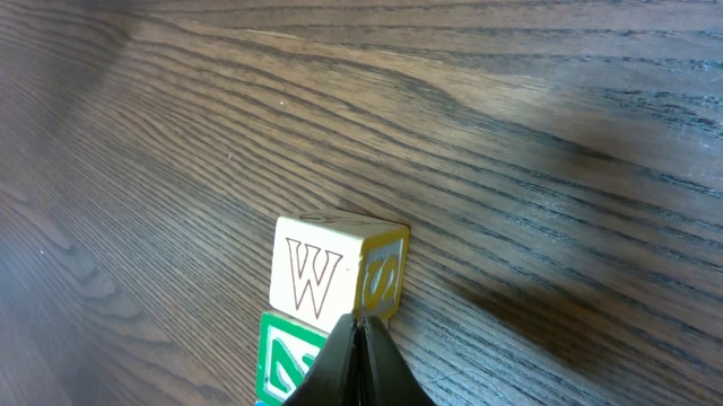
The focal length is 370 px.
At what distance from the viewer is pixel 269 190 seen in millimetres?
152

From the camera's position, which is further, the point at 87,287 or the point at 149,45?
the point at 87,287

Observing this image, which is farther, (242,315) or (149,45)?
(149,45)

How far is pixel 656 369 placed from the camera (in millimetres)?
86

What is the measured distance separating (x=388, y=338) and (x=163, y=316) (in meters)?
0.17

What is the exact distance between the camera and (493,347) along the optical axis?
106 millimetres

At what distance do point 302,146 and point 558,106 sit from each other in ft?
0.29

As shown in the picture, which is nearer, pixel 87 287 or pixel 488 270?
pixel 488 270

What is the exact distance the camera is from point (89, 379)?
0.845ft

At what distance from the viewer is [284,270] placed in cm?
10.9

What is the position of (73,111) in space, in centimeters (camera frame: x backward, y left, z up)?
(-25.2, 19.8, 6.3)

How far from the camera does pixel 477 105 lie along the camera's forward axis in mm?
105

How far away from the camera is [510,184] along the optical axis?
3.99 inches

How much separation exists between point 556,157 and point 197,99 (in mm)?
157

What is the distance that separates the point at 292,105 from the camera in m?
0.14

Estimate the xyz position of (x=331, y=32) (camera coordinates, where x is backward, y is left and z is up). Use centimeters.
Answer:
(-13.2, 1.0, 6.1)

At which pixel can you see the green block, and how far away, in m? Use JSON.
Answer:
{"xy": [288, 360], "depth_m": 0.108}

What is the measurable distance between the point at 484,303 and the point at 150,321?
19.1 cm

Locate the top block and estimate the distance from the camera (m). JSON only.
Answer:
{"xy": [311, 276], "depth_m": 0.103}
